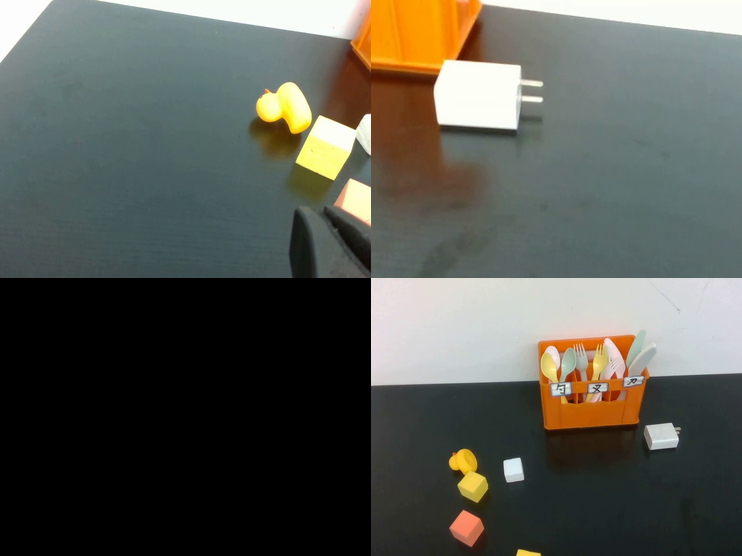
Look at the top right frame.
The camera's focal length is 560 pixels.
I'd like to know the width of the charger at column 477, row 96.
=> about 4.7 centimeters
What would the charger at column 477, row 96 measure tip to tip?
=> about 7.6 centimeters
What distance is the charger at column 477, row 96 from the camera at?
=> about 36.8 centimeters
